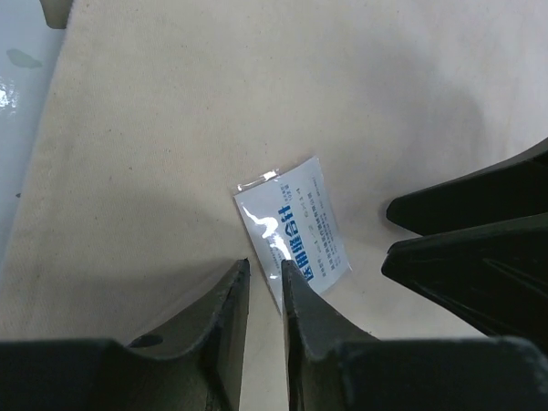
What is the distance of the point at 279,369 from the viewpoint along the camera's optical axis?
172mm

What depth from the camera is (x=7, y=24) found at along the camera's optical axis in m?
0.11

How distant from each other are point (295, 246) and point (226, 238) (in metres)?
0.04

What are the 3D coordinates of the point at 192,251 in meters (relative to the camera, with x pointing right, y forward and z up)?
(-0.032, 0.143, -0.019)

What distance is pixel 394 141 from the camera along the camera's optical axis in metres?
0.21

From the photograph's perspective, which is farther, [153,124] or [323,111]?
[323,111]

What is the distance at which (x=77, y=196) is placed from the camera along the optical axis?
0.392 feet

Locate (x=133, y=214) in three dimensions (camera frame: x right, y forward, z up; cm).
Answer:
(-5.1, 13.0, -0.3)

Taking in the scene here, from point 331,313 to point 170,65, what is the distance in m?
0.10

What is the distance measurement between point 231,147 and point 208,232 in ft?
0.12

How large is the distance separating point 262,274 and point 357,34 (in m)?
0.13

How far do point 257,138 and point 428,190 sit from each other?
0.321 feet

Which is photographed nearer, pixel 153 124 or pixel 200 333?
pixel 200 333

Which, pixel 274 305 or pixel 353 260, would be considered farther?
pixel 353 260

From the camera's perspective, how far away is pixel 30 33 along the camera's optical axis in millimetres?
111

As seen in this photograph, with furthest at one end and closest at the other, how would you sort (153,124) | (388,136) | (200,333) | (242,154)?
(388,136) > (242,154) > (153,124) > (200,333)

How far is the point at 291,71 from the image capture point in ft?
0.53

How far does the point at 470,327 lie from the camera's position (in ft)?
0.90

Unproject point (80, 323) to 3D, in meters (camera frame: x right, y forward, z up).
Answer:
(-0.066, 0.123, -0.041)

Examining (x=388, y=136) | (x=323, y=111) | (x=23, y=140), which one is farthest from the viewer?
(x=388, y=136)

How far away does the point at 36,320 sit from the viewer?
0.379 feet

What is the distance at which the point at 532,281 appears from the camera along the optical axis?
120mm

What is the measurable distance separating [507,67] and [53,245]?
0.33m
